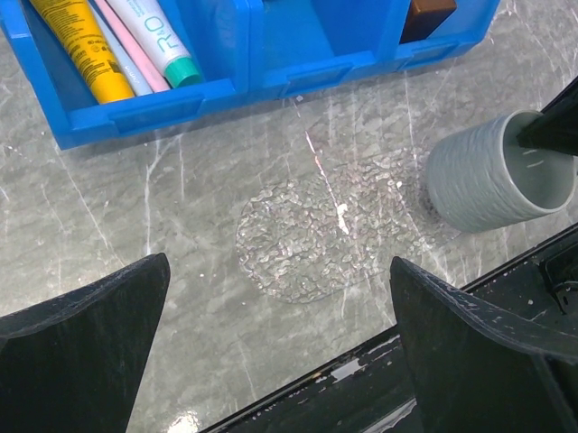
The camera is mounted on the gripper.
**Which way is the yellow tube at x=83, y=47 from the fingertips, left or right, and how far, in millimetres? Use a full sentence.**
In the left-right direction, the yellow tube at x=83, y=47 is displaced from the claw by 167 millimetres left.

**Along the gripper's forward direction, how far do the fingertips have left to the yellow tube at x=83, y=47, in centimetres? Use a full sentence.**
The forward offset of the yellow tube at x=83, y=47 from the gripper's fingertips along the gripper's axis is 22.4 centimetres.

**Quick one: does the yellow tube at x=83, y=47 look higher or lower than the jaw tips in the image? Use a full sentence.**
In the image, the yellow tube at x=83, y=47 appears higher than the jaw tips.

